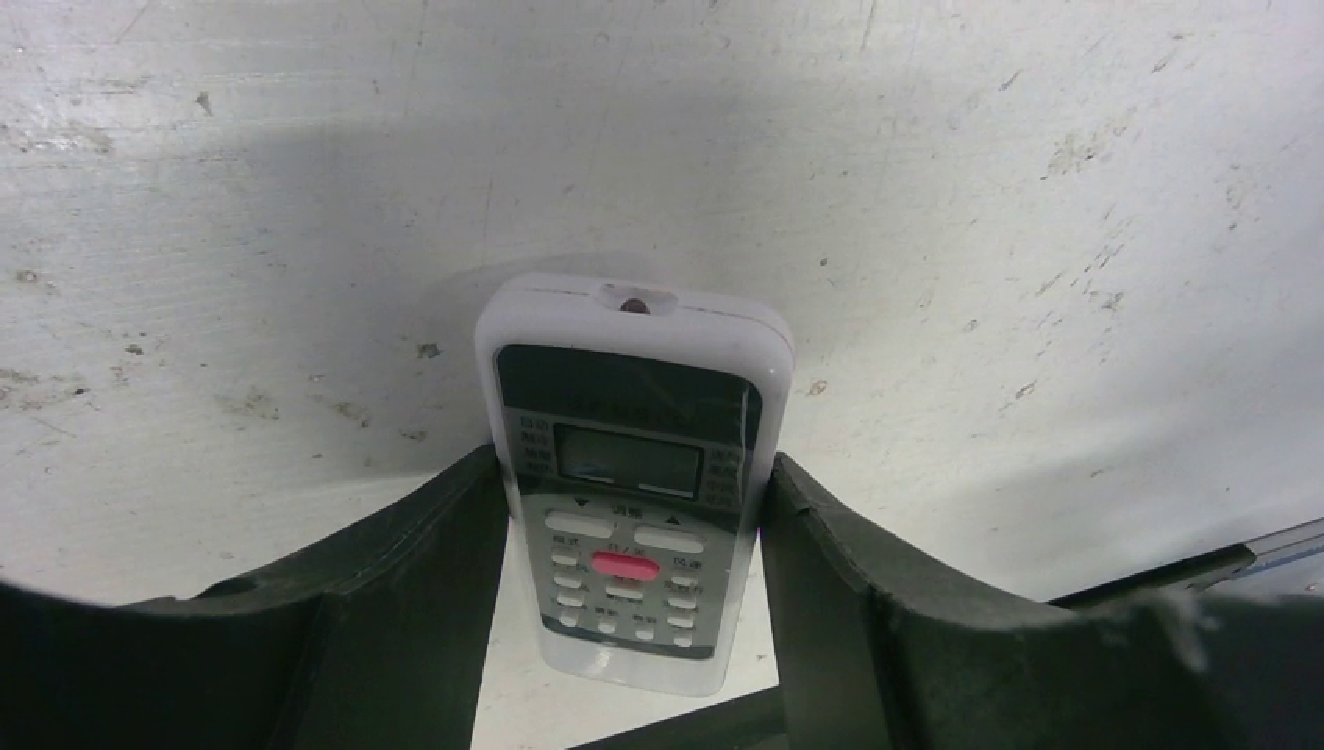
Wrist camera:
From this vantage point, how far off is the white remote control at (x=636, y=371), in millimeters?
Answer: Roughly 112 mm.
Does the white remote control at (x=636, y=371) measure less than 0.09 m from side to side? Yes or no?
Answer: Yes.
